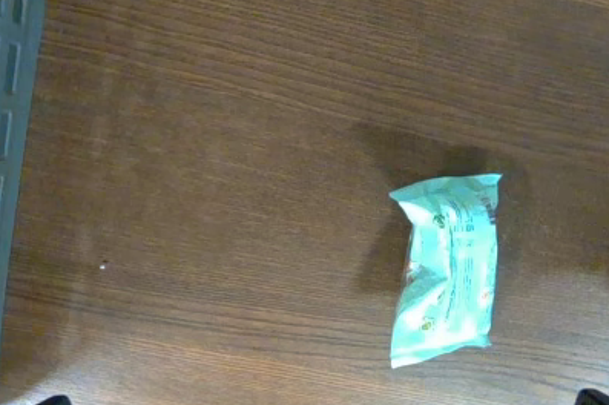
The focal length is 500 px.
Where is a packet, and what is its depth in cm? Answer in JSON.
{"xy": [447, 204], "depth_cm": 29.7}
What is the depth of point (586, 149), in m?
0.343
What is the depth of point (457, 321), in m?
0.318
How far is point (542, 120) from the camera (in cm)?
33.8
